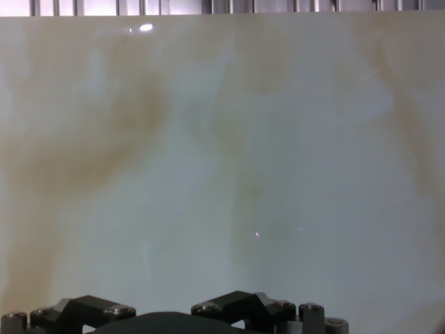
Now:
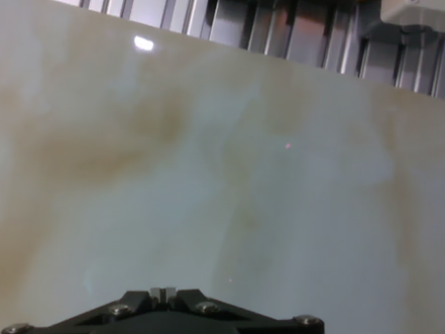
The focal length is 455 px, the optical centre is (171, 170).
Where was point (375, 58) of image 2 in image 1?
out of view
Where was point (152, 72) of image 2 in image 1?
[121, 63]
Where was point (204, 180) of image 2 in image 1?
[199, 158]
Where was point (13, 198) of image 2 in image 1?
[18, 222]
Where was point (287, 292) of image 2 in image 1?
[309, 249]
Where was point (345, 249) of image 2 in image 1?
[360, 193]
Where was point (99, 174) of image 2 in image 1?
[94, 178]
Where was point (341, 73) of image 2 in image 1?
[315, 11]
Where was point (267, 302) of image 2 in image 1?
[292, 263]
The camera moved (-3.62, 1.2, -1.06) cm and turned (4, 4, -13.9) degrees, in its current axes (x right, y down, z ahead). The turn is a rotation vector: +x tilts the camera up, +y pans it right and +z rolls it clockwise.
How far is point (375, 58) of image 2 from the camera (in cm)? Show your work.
In image 1: out of view, so can't triangulate
Depth ~ 45.5 cm
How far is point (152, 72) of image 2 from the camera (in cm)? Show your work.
In image 1: (121, 63)
Lens distortion: small
Without the rotation = (121, 63) rotated by (-4, -4, 13.9) degrees = (113, 82)
Disparity in x = 113 - 152 = -39 px
Pixels from centre = 113 - 171 = -58 px
Depth = (focal length * move right - pixels from centre * move ahead) / disparity = (455 * (-3.62) - (-58) * (-1.06)) / (-39) = (-1647.1 - 61.48) / (-39) = -1708.58 / (-39) = 43.8 cm
